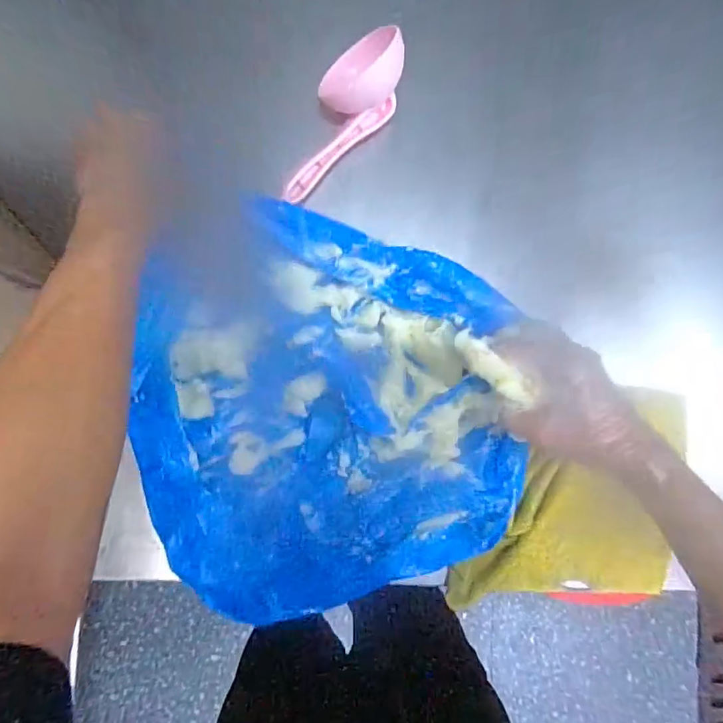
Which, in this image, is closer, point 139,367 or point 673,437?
point 139,367

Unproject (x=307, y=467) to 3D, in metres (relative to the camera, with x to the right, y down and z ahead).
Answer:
(-0.054, 0.106, 0.481)

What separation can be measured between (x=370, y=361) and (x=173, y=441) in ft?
0.664

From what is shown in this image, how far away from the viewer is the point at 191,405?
457mm

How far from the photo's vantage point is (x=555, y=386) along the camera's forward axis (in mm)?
374

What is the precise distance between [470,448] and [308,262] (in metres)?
0.238

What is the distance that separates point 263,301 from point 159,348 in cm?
10.9

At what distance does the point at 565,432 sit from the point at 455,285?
0.168 m

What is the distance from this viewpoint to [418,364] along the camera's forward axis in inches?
18.87

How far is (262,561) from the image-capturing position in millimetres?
456

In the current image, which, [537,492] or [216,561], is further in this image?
[537,492]

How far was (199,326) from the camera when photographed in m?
0.475

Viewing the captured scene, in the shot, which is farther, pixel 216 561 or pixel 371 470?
pixel 371 470

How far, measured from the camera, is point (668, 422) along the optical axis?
0.498 m

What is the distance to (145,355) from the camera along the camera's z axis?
457mm

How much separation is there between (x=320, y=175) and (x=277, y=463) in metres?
0.304

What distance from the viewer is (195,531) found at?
440 mm

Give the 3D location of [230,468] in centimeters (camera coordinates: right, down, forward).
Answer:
(-12.3, 10.1, 45.3)

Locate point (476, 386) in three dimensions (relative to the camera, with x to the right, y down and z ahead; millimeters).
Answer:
(106, 23, 442)

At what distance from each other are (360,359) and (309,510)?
0.159 m

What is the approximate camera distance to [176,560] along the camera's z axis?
0.441 metres
